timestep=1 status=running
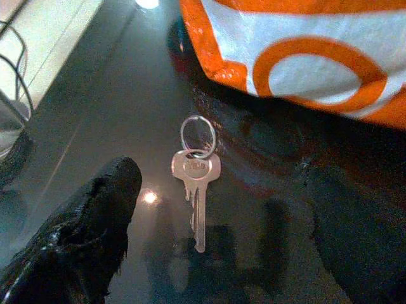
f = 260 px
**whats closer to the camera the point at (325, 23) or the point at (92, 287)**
the point at (92, 287)

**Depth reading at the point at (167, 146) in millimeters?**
approximately 209 mm

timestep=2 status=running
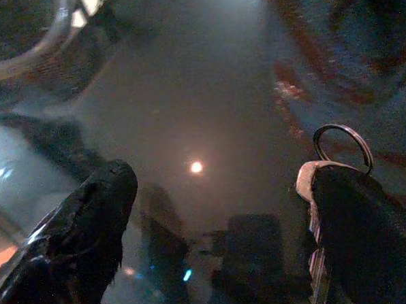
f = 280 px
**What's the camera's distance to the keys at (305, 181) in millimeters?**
approximately 105 mm

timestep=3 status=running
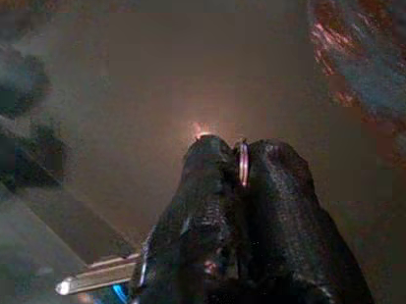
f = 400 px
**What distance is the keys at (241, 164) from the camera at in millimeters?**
approximately 85 mm

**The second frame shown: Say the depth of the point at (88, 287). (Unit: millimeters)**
approximately 66 mm

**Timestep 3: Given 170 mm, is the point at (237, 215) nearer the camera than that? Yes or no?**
yes

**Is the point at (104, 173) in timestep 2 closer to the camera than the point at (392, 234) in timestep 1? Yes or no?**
no

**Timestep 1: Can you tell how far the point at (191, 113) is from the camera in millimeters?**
approximately 218 mm

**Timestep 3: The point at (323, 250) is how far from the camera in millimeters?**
approximately 64 mm

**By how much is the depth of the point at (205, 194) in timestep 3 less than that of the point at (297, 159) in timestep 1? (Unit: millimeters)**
120 mm

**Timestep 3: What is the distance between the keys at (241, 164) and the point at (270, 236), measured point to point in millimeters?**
approximately 22 mm

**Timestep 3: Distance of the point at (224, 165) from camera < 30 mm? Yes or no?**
no

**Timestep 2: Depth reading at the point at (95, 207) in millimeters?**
approximately 71 mm

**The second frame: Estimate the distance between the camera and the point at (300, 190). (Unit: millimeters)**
approximately 106 mm

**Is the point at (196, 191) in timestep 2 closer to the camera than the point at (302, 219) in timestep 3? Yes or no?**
no

